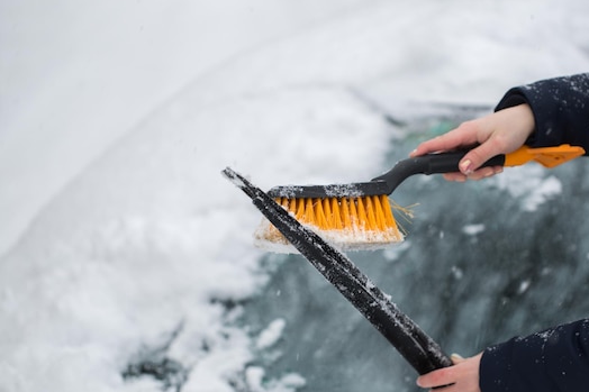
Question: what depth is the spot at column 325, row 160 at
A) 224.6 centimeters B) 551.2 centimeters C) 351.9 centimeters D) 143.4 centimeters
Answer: D

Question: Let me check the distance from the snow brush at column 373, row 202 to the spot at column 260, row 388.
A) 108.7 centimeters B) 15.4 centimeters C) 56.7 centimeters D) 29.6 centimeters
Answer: D

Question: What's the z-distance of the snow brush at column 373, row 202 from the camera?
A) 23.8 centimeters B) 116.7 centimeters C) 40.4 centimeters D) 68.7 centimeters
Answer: B

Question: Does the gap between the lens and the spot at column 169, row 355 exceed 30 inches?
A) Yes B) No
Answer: A

